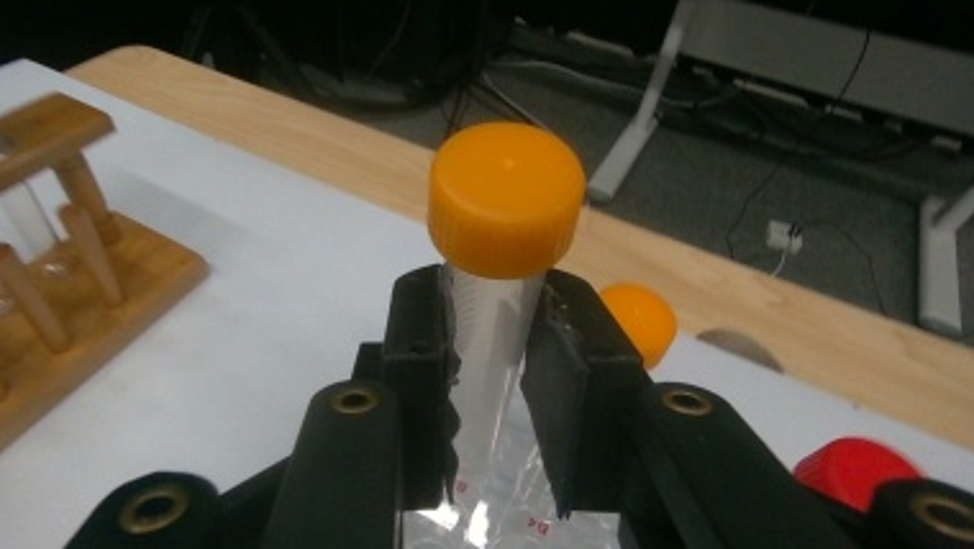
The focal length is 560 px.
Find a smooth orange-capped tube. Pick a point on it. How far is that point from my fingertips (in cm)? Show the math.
Where the fingertips would meet: pixel (476, 316), depth ~ 11.2 cm
Smooth orange-capped tube: pixel (506, 173), depth ~ 6.1 cm
Ahead = object depth - fingertip depth = 6.1 - 11.2 = -5.1 cm
Right of the fingertips ~ -0.1 cm
Down from the fingertips ~ -1.9 cm
Straight-line distance = sqrt(ahead**2 + right**2 + down**2) = sqrt((-5.1)**2 + (-0.1)**2 + (-1.9)**2) = 5.4 cm
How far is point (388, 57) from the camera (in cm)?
146.7
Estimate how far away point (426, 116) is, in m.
1.61
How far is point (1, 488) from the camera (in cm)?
21.3
